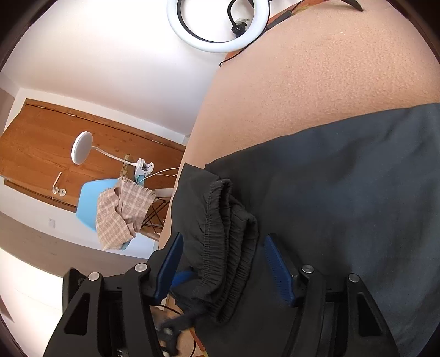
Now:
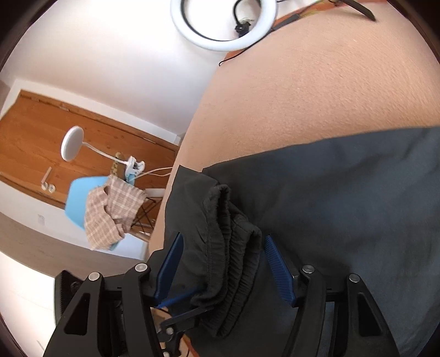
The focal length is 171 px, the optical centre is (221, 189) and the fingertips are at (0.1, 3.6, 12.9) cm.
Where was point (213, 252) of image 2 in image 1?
[212, 240]
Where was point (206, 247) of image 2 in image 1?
[205, 236]
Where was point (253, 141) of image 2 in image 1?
[249, 136]
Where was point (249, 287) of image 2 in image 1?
[247, 272]
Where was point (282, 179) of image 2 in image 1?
[273, 168]
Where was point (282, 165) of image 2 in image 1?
[273, 155]
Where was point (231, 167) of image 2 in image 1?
[231, 162]
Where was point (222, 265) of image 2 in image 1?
[221, 254]
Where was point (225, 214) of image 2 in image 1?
[225, 207]
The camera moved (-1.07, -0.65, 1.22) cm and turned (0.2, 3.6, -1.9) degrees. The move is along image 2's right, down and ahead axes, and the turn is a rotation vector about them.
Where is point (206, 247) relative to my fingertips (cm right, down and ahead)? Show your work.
Match in image 1: (205, 236)
Lens distortion: too large to triangulate
Depth by eye: about 12.6 cm
Right of the camera: about -1.1 cm
Down from the camera: about 4.5 cm
From the fingertips = (right, down, depth) - fingertips = (-1.1, 4.5, 12.6) - (0.1, 3.6, 12.9) = (-1.2, 0.9, -0.3) cm
Between the fingers? yes
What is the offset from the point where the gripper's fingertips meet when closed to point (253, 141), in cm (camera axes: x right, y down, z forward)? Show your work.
Match in image 1: (249, 136)
Lens distortion: small
Corrected for the turn = (249, 136) rotated by (-0.2, -3.6, 1.9) degrees = (240, 138)
Disparity in x = 240 - 253 = -13 px
Pixels from centre = 240 - 221 = 19 px
Depth = (focal length * move right - pixels from centre * move ahead) / disparity = (171 * (-1.07) - 19 * 1.22) / (-13) = (-182.97 - 23.18) / (-13) = -206.15 / (-13) = 15.9 cm
Right of the camera: about 3.1 cm
Down from the camera: about -4.6 cm
From the fingertips = (right, down, depth) - fingertips = (3.1, -4.6, 15.9) - (0.1, 3.6, 12.9) = (3.0, -8.2, 3.0) cm
Between the fingers? no
